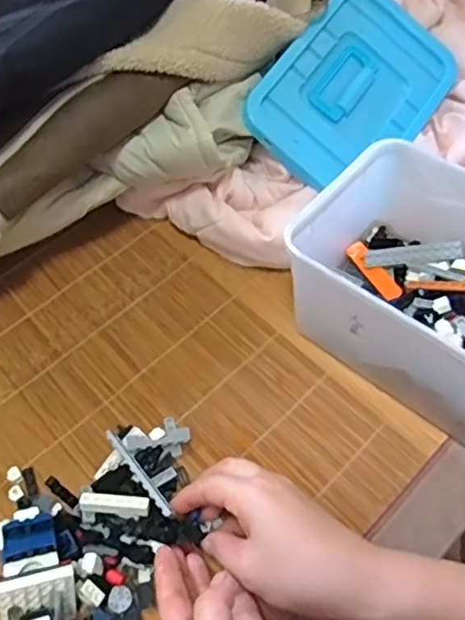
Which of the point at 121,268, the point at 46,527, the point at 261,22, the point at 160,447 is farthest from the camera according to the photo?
the point at 121,268

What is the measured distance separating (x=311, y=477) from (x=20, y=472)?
0.714 feet

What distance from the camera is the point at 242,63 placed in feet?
1.70

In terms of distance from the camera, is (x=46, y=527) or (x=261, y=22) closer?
(x=46, y=527)

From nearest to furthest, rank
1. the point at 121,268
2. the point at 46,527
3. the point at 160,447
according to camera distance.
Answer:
the point at 46,527, the point at 160,447, the point at 121,268

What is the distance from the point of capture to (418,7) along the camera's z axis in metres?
0.62

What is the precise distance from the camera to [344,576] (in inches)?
13.10

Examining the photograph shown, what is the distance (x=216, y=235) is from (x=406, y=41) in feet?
0.93

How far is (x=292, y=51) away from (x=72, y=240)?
0.913ft

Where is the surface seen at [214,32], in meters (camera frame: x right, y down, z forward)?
(-0.015, -0.237, 0.491)

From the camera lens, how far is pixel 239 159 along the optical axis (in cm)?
54.2

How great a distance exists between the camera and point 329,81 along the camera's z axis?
55.6 cm

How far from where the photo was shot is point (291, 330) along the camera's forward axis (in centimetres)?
50.9

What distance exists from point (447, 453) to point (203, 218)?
277 millimetres

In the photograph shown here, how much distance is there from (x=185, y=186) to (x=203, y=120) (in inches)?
3.21

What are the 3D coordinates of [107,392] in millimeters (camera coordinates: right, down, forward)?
(-102, 66, 490)

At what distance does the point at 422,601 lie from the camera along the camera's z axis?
0.32 meters

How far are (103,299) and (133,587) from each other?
24.3 centimetres

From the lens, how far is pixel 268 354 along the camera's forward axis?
499mm

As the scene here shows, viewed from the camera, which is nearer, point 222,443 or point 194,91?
point 222,443

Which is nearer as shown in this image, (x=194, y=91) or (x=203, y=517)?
(x=203, y=517)

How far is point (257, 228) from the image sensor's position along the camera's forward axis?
20.19 inches

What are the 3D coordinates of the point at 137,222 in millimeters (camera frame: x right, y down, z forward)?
(-96, -89, 594)
